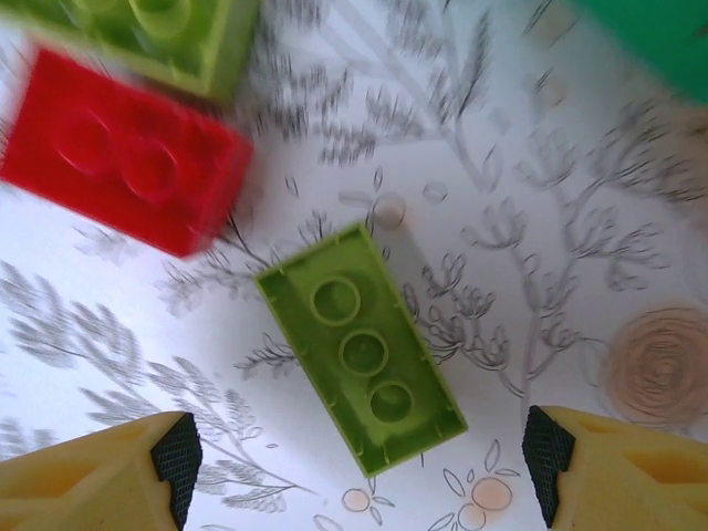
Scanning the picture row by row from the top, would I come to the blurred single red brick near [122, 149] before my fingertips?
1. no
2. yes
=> 2. yes
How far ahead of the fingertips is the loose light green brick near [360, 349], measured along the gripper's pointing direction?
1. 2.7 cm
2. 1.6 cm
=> 1. 2.7 cm
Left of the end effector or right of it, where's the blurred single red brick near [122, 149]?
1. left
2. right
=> 1. left
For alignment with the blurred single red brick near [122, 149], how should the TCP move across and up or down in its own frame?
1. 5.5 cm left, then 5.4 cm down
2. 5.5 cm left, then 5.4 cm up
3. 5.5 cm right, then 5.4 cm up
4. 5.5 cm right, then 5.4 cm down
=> 2. 5.5 cm left, then 5.4 cm up
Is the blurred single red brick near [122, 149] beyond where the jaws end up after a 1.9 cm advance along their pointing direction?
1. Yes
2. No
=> 1. Yes
